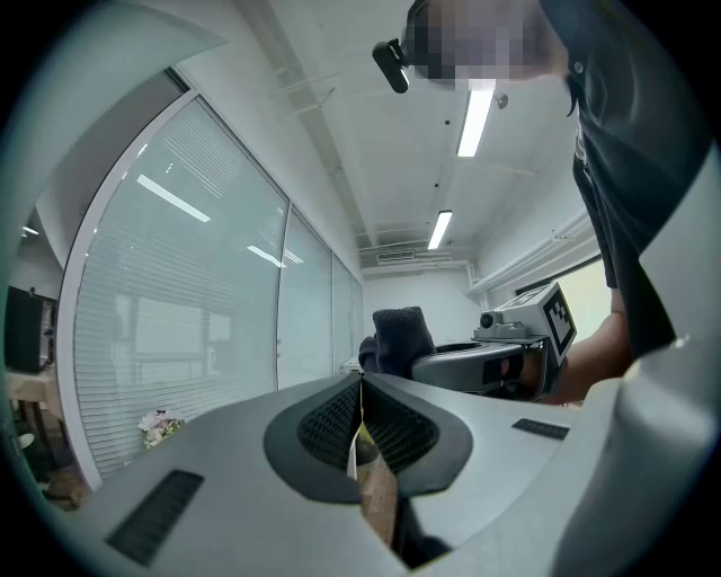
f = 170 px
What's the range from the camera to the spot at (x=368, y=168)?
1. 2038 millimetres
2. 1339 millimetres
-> 1
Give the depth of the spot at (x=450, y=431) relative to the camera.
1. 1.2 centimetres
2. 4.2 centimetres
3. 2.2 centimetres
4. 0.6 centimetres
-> 2
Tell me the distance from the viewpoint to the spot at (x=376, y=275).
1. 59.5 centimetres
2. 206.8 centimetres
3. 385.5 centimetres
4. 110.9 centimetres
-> 3
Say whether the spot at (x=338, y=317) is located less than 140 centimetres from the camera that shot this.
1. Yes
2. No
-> 2
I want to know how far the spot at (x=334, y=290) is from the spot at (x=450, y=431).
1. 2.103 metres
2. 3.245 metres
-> 1
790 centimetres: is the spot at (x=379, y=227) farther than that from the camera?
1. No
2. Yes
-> 1
